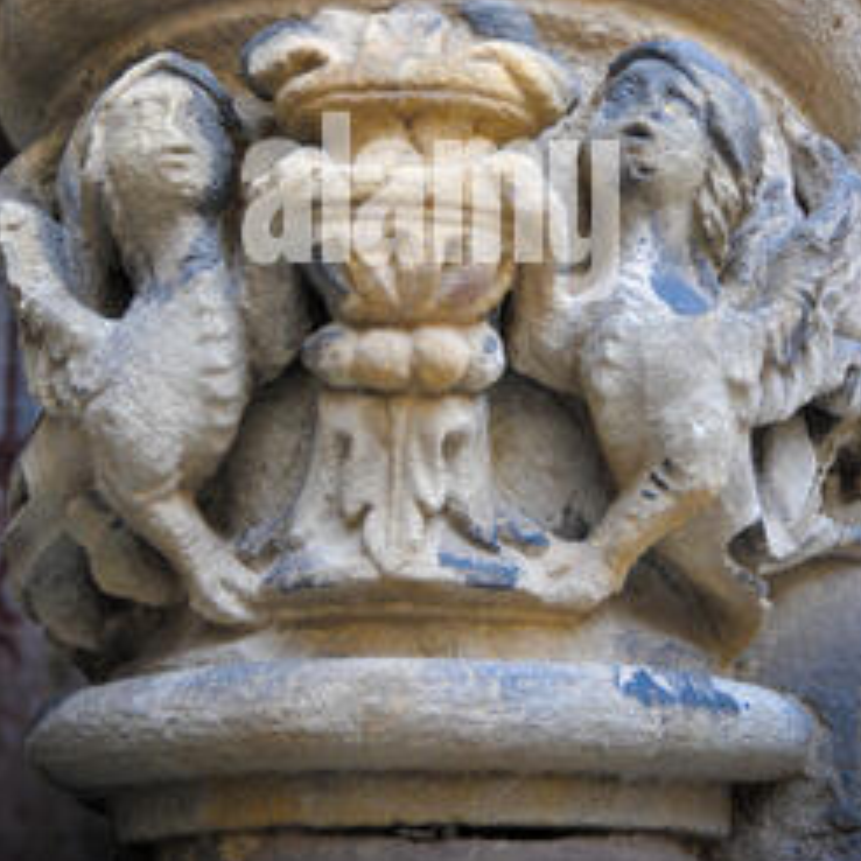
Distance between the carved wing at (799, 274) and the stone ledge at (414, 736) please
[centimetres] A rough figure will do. 29cm
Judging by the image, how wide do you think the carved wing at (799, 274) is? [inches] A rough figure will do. 2in
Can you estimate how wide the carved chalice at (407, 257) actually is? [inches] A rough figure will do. 5in
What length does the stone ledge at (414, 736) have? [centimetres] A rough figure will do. 33cm
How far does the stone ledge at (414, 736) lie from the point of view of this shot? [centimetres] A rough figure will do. 103cm
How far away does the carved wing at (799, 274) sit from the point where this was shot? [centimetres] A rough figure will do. 115cm
